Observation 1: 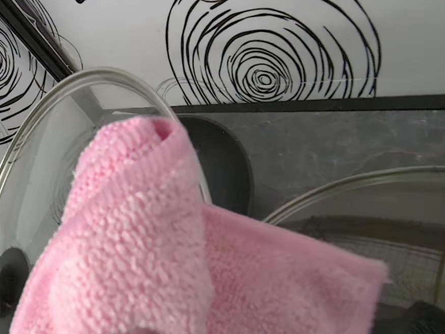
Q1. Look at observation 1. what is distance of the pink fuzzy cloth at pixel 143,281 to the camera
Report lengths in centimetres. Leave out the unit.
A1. 6.6

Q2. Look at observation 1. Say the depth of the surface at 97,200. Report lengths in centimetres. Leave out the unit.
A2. 7.3

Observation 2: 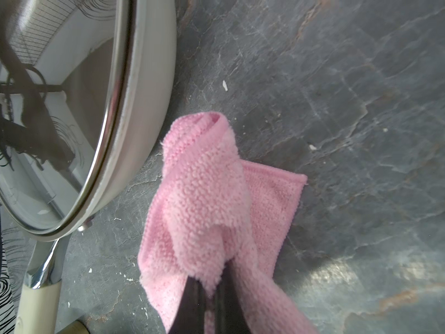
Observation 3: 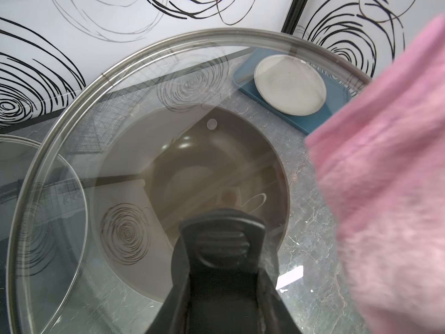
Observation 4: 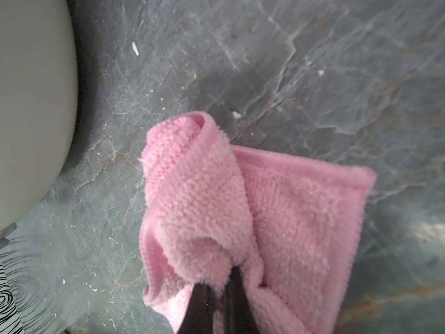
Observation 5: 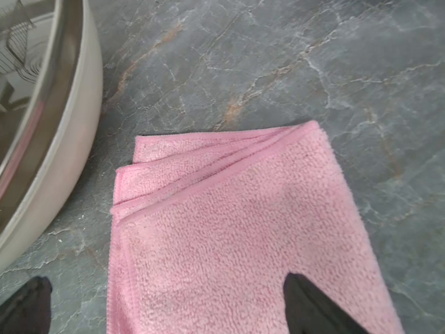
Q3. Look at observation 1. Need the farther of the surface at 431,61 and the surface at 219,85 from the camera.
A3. surface at 219,85

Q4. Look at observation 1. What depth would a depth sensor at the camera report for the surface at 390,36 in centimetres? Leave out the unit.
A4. 49.3

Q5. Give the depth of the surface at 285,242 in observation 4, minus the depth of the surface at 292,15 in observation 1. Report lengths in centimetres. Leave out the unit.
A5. -42.3

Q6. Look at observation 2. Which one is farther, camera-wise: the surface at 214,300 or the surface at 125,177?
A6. surface at 125,177

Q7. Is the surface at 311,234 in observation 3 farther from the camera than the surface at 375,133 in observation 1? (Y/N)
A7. N

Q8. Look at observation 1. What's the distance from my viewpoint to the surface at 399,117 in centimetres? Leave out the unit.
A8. 49.7

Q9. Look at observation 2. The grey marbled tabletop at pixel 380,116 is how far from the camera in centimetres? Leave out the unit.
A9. 11.5

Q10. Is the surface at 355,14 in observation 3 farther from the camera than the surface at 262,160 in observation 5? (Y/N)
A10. Y

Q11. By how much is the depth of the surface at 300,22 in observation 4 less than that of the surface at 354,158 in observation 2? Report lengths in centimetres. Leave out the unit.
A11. 5.0

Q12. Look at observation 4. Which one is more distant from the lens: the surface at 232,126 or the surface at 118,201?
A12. surface at 118,201

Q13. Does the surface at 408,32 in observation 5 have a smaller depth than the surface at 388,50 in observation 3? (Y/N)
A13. Y

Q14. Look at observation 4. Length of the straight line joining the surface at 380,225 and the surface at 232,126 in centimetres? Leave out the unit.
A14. 7.0

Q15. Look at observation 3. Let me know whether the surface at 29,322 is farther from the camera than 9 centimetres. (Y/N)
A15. Y

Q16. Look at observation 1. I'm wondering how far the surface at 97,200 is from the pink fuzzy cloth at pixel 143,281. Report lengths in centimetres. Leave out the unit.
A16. 2.0

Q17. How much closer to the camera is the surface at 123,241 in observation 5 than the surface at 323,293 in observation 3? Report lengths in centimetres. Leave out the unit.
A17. 16.9

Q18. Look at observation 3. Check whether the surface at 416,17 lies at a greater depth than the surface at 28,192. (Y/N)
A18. Y

